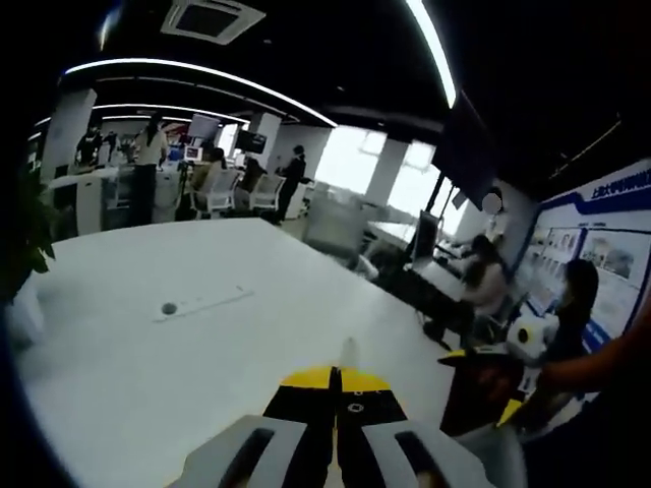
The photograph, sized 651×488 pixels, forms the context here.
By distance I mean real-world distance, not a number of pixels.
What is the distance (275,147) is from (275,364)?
668.6cm

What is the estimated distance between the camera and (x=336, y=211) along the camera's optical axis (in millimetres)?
1572

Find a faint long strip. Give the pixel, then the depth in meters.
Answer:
(210,305), 0.434 meters

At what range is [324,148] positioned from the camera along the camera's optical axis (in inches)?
193.21

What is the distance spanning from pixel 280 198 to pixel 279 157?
3.13 meters

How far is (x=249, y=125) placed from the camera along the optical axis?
4.89m

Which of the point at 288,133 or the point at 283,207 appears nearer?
the point at 283,207

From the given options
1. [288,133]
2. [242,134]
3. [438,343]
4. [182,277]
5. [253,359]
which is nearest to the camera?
[253,359]

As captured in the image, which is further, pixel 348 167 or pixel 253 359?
pixel 348 167

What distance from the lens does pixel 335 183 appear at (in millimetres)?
4947

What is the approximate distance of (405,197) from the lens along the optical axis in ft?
13.82

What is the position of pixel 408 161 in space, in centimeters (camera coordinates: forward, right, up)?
(404.0, 152.6, 223.8)

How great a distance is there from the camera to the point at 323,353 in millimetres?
440

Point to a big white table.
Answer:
[153, 336]

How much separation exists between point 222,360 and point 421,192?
4510 mm

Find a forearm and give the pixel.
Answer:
(601, 361)

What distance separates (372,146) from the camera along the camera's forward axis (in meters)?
4.36

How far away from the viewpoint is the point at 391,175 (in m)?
4.29

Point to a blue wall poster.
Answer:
[610,254]

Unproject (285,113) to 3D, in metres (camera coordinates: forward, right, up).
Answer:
(4.503, -1.358, 4.009)

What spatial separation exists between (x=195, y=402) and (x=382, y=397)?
324 millimetres
